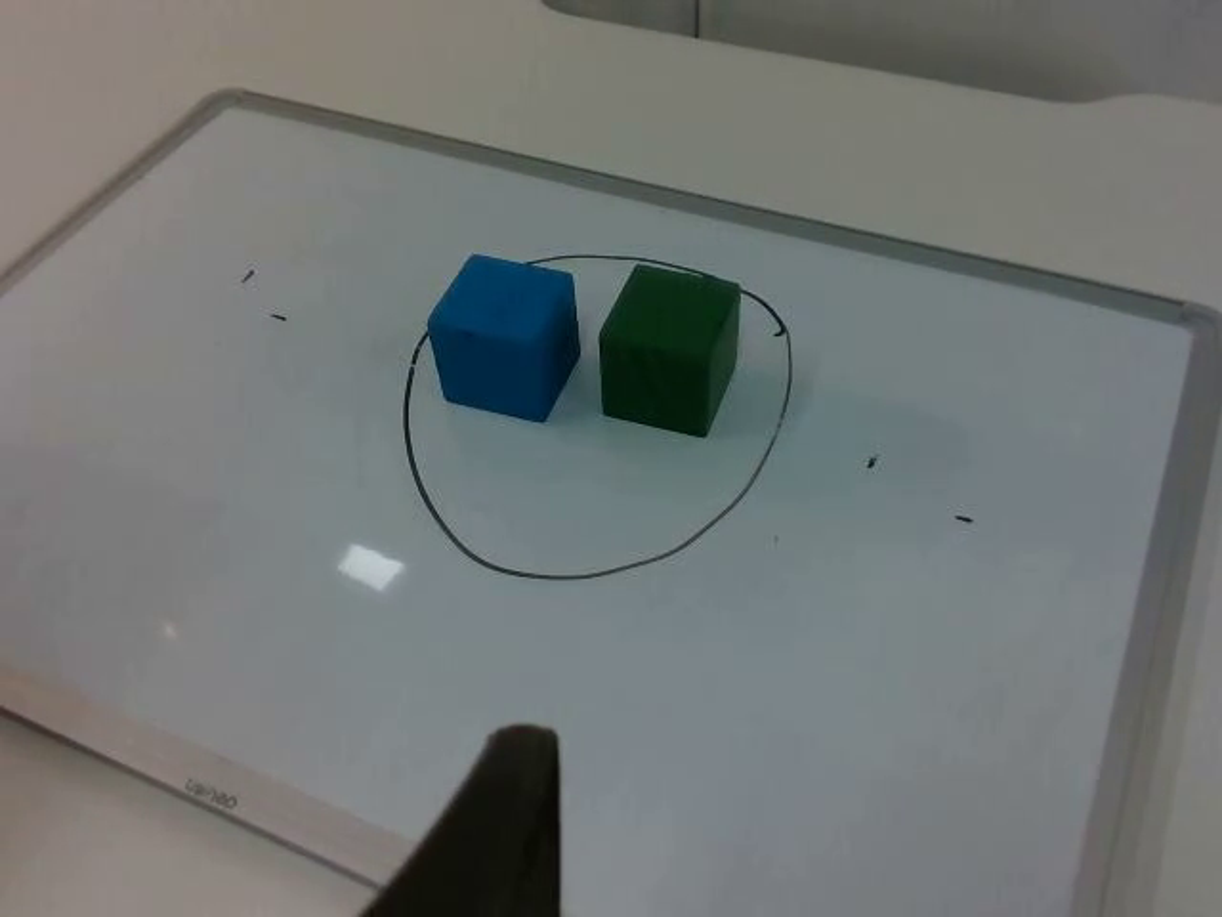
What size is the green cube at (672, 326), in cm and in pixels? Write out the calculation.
Physical span ~ 6.7 cm
Edge pixels: (650, 425), (684, 274)
Span in the image = sqrt((684 - 650)**2 + (425 - 274)**2) = 155 px
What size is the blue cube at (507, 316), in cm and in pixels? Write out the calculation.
Physical span ~ 6.6 cm
Edge pixels: (487, 410), (519, 265)
Span in the image = sqrt((519 - 487)**2 + (410 - 265)**2) = 148 px
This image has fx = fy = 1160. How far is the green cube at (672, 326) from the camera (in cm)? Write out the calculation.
Distance = focal length * physical span / span in the image = 1160 * 6.7 / 155 = 50.1 cm
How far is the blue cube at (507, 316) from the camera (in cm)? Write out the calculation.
Distance = focal length * physical span / span in the image = 1160 * 6.6 / 148 = 51.7 cm
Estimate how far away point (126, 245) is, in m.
0.622
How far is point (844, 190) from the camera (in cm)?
63.3
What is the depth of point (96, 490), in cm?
50.7
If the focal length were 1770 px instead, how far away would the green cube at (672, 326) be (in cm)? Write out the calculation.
Distance = focal length * physical span / span in the image = 1770 * 6.7 / 155 = 76.5 cm
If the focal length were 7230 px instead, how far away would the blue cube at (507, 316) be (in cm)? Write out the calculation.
Distance = focal length * physical span / span in the image = 7230 * 6.6 / 148 = 322.4 cm
